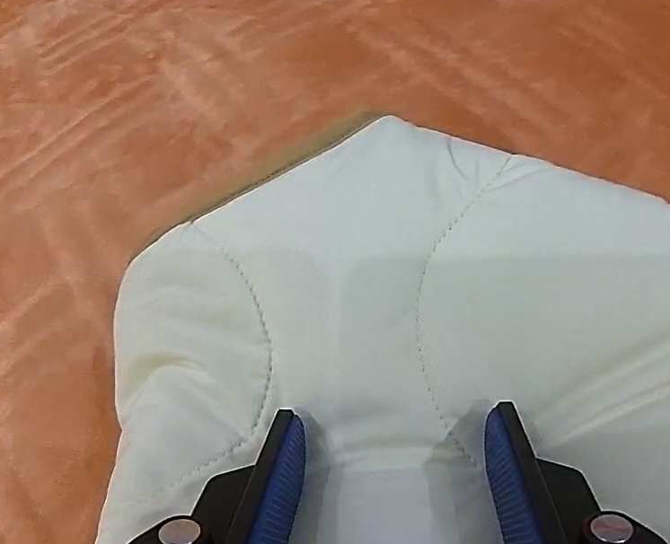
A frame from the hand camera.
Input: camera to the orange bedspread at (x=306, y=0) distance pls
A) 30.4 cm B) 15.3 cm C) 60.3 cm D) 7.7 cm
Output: A
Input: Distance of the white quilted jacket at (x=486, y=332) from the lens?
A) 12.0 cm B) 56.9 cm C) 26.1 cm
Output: A
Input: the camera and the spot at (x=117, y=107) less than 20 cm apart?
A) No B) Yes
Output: A
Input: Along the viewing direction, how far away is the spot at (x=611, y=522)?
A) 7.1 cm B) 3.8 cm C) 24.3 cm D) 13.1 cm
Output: A
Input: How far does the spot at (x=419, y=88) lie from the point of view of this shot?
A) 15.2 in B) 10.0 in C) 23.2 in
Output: B
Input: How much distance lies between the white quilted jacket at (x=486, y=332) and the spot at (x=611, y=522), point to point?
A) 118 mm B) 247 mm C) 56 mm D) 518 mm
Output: C
